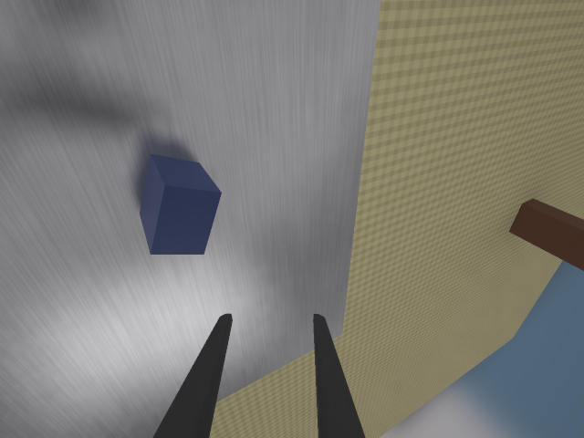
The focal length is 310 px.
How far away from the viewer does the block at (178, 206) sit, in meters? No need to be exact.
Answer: 0.16 meters
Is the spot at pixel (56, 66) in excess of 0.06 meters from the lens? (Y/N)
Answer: Y
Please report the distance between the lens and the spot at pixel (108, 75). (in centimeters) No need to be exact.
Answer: 16 centimeters
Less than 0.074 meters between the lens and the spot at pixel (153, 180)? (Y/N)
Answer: N
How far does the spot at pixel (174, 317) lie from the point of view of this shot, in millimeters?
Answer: 260 millimeters
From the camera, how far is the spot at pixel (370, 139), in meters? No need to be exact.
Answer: 1.21 meters
